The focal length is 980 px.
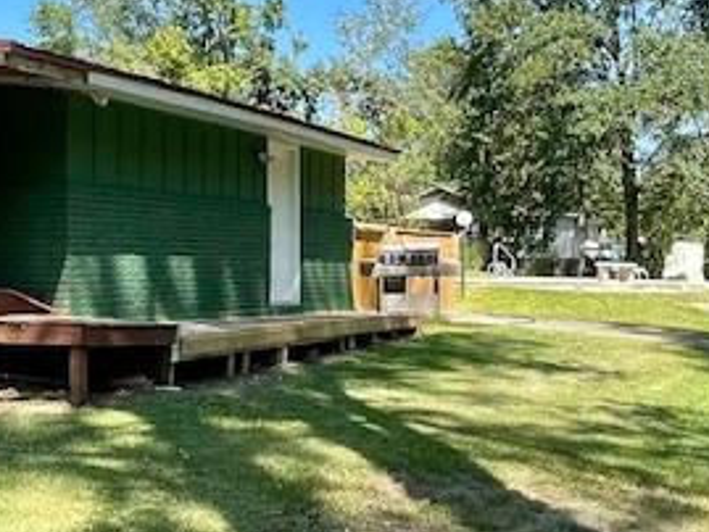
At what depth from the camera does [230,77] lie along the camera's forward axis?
98.1 feet

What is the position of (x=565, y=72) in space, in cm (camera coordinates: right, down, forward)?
(556, -519, 2647)

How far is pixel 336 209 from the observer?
1263 cm

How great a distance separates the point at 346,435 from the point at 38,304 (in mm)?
2647

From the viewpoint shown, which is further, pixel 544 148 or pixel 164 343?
pixel 544 148

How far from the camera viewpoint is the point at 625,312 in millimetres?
17000

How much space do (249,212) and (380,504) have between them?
6.06 meters

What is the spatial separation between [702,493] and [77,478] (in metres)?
3.21

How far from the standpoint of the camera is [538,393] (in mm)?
8250

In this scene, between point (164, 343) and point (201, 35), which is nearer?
point (164, 343)

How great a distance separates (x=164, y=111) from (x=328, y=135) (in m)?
2.92

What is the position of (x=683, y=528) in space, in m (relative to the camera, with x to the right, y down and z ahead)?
(1.49, 1.19, 4.63)

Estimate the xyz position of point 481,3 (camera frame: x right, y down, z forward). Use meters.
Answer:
(3.59, -7.57, 28.37)

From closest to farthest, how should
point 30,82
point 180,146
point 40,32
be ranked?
1. point 30,82
2. point 180,146
3. point 40,32

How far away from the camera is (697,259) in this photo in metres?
23.3

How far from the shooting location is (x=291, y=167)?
1145cm

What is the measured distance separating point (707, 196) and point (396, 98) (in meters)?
11.5

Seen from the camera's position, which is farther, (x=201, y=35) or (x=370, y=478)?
(x=201, y=35)

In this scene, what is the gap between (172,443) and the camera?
576cm

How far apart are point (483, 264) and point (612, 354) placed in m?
19.4

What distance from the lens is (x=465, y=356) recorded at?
1052 centimetres

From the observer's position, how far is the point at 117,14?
109 feet

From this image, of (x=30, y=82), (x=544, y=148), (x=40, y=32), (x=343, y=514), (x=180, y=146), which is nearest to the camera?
(x=343, y=514)
